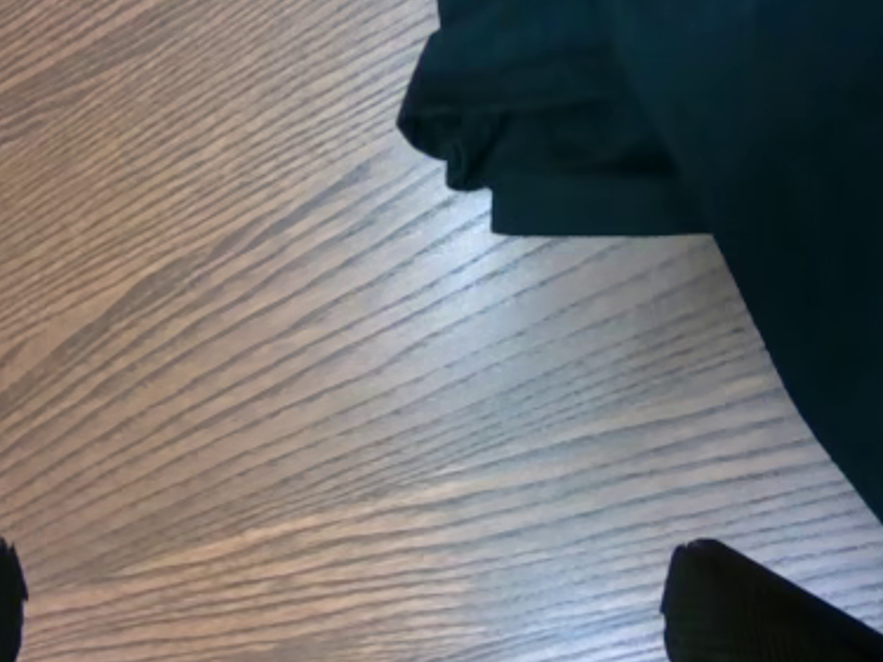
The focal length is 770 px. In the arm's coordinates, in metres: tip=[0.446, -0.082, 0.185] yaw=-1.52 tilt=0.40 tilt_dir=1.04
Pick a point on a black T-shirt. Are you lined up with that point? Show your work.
Black T-shirt: pixel (768, 62)
Spot straight below the gripper: (523, 289)
Error right in the image ≈ 0.065 m
Error up in the image ≈ 0.073 m
Image right, in the arm's axes = (cos(yaw), sin(yaw)) = (cos(-1.52), sin(-1.52)) = (0.051, -0.999)
Image up, in the arm's axes = (-sin(yaw), cos(yaw)) = (0.999, 0.051)
Move = error right * image right + error up * image up = 0.065 * (0.051, -0.999) + 0.073 * (0.999, 0.051) = (0.076, -0.061) m
New position = tip + move = (0.446, -0.082) + (0.076, -0.061) = (0.522, -0.143) m
Distance to move = sqrt(0.076^2 + (-0.061)^2) = 0.097 m
Lined up (within 0.02 m)? 0.097 >= 0.02, so no
